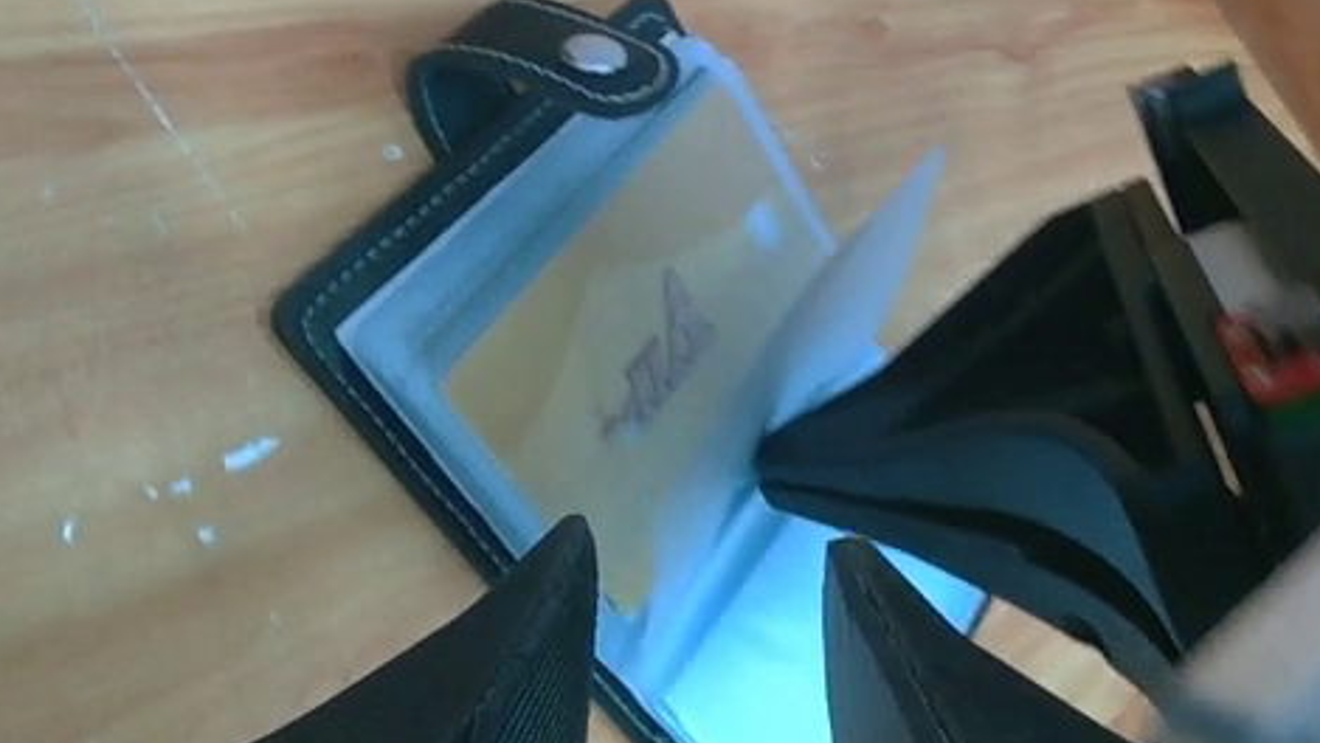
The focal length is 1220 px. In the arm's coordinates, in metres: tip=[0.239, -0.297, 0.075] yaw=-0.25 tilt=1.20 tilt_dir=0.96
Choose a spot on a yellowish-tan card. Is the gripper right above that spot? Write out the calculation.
Yellowish-tan card: pixel (595, 384)
Going straight down, the gripper lands at: (713, 554)
Offset right in the picture ≈ 0.019 m, after correcting for the viewing angle (in raw pixels, the point is left of the landing spot)
Offset up in the picture ≈ 0.032 m
Picture right, in the arm's axes = (cos(yaw), sin(yaw)) = (cos(-0.25), sin(-0.25)) = (0.969, -0.247)
Picture up, in the arm's axes = (-sin(yaw), cos(yaw)) = (0.247, 0.969)
Move = offset right × picture right + offset up × picture up = 0.019 × (0.969, -0.247) + 0.032 × (0.247, 0.969) = (0.026, 0.026) m
Target = tip + move = (0.239, -0.297) + (0.026, 0.026) = (0.265, -0.271) m
Distance to move = √(0.026² + 0.026²) = 0.037 m
Lined up (within 0.02 m)? 0.037 ≥ 0.02, so no
